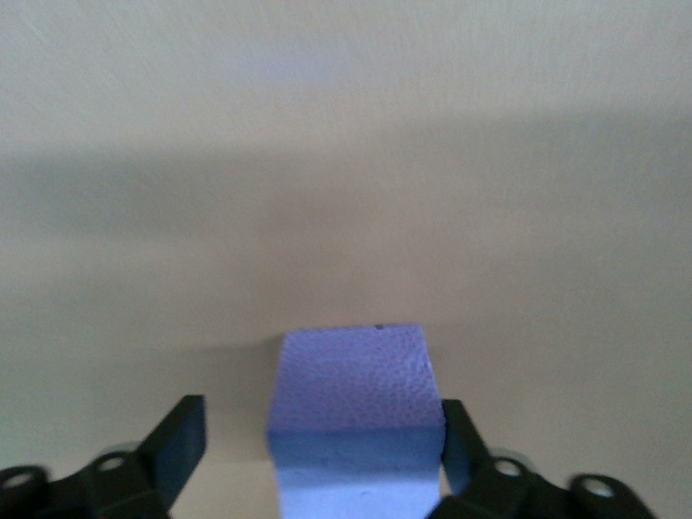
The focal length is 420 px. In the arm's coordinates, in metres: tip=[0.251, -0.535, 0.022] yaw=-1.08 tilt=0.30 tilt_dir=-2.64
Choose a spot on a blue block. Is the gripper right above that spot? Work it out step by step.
Blue block: at (357, 431)
Where the gripper would land: (323, 422)
Gap right in the image ≈ 0.013 m
Gap up in the image ≈ 0.020 m (measured parallel to the ground, though from here the point appears below the landing spot)
Image right, in the arm's axes = (cos(yaw), sin(yaw)) = (cos(-1.08), sin(-1.08)) = (0.471, -0.882)
Image up, in the arm's axes = (-sin(yaw), cos(yaw)) = (0.882, 0.471)
Move = gap right × image right + gap up × image up = 0.013 × (0.471, -0.882) + 0.020 × (0.882, 0.471) = (0.024, -0.002) m
New position = tip + move = (0.251, -0.535) + (0.024, -0.002) = (0.275, -0.537) m
Distance to move = √(0.024² + (-0.002)²) = 0.024 m
Lined up (within 0.02 m)? 0.024 ≥ 0.02, so no
